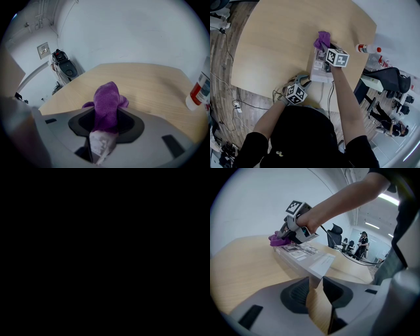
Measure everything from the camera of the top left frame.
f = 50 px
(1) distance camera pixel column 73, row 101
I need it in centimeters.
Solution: Around 23 centimeters
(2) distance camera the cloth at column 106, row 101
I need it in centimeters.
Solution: Around 9 centimeters
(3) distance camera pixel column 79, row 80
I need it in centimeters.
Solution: Around 44 centimeters
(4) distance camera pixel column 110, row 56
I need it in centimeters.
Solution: Around 61 centimeters
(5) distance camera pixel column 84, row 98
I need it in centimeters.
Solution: Around 23 centimeters
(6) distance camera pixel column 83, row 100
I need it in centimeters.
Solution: Around 22 centimeters
